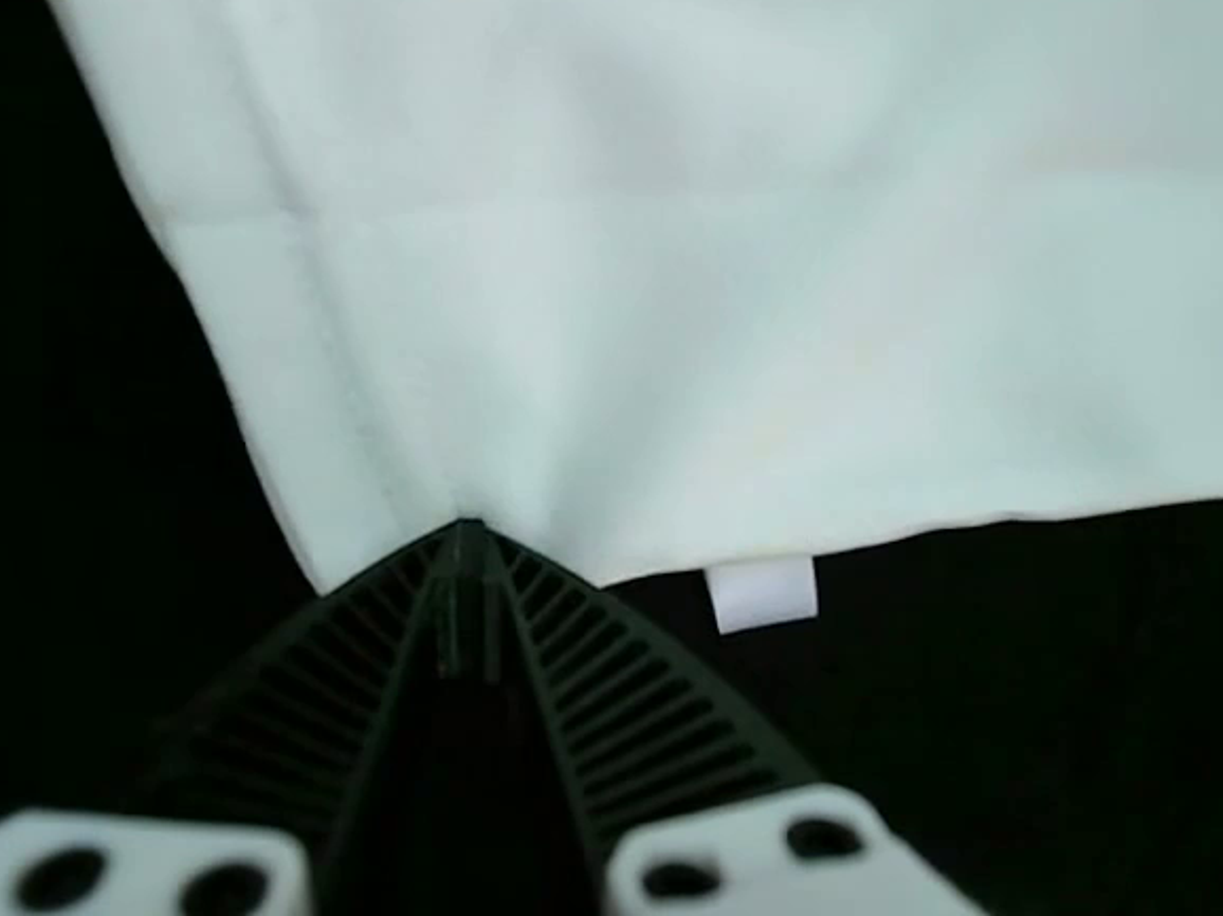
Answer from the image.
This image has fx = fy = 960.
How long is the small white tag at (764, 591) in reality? 0.017 m.
